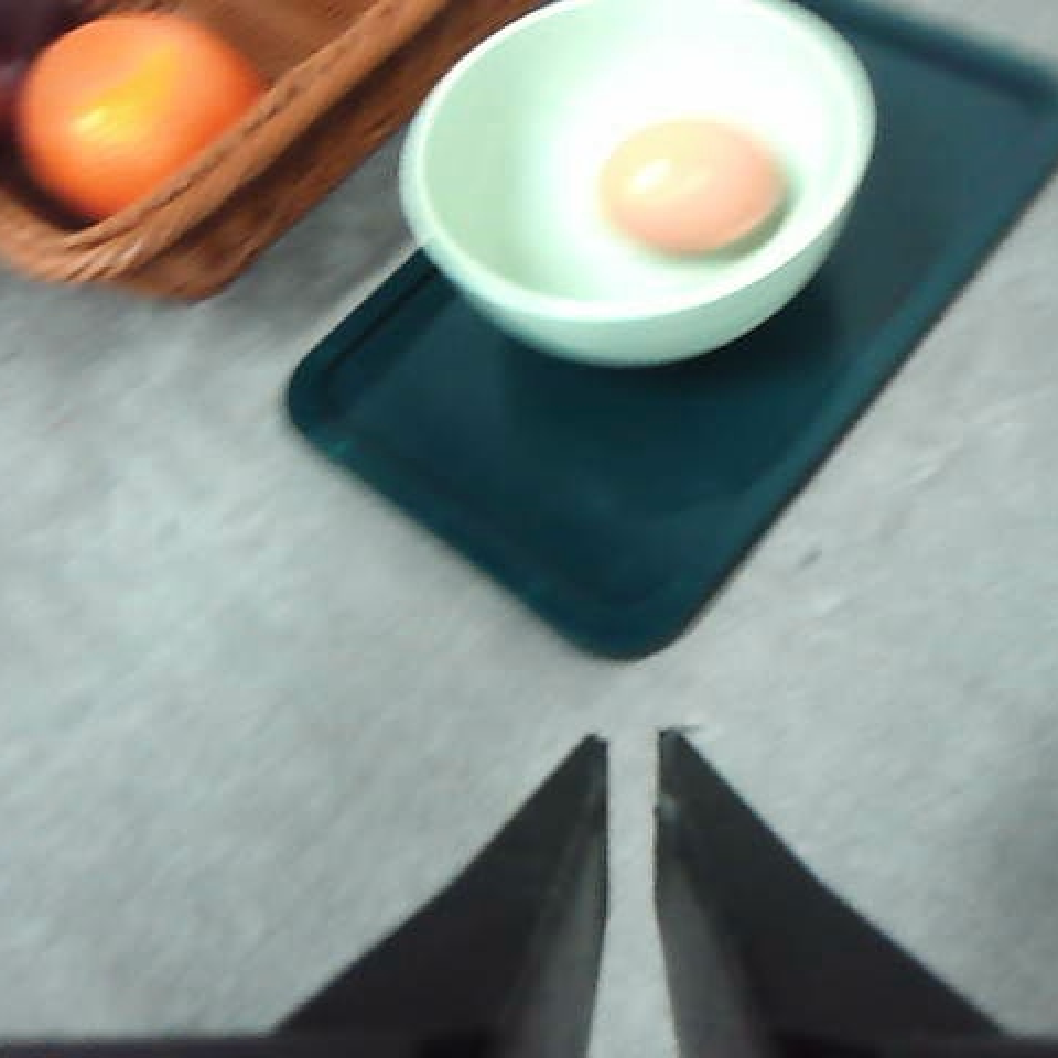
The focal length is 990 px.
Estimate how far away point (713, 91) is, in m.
0.332
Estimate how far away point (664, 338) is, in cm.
27.6
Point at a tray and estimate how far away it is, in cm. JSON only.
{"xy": [607, 494], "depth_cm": 30.7}
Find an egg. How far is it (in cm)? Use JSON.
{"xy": [691, 186], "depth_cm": 30.9}
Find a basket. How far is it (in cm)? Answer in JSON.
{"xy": [349, 65], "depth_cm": 32.6}
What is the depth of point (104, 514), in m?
0.333
